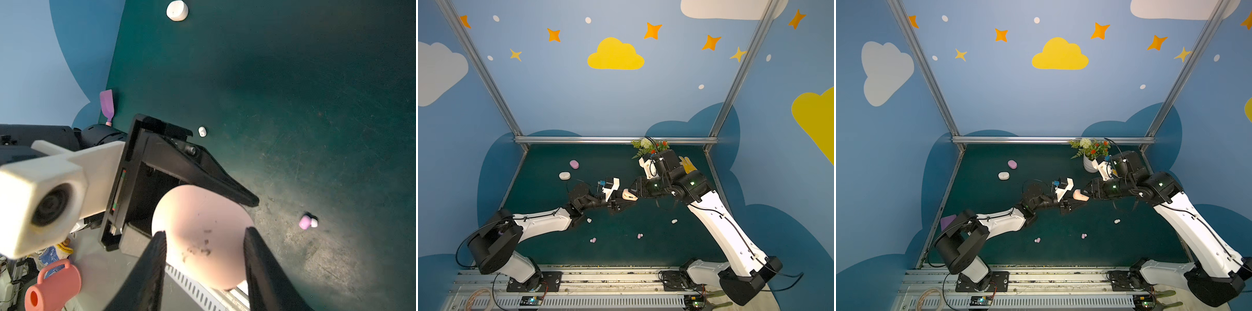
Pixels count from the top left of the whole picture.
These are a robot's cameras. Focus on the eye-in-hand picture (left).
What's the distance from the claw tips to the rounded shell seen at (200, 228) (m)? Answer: 0.006
